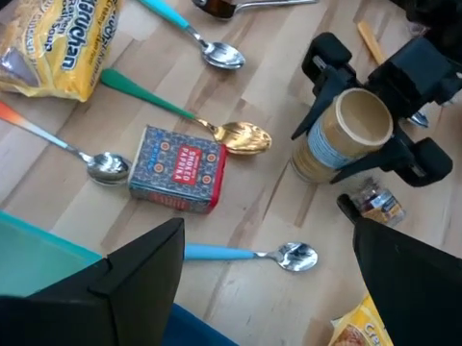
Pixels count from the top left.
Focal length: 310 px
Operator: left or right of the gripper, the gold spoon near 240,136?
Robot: left
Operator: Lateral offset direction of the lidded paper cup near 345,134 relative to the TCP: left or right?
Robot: right
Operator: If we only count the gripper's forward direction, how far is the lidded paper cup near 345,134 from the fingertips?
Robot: 0.17 meters
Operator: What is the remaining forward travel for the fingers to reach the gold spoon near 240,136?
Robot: 0.23 meters
